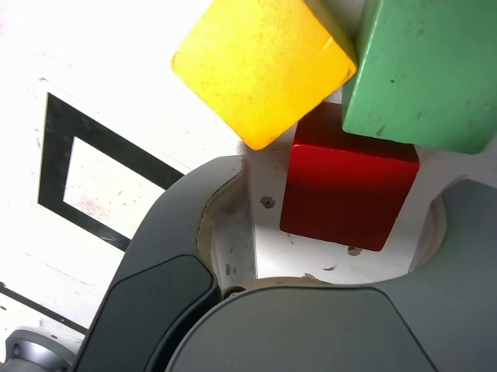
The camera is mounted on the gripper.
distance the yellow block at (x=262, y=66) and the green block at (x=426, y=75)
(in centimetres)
4.3
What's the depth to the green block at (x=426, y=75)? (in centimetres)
7.8
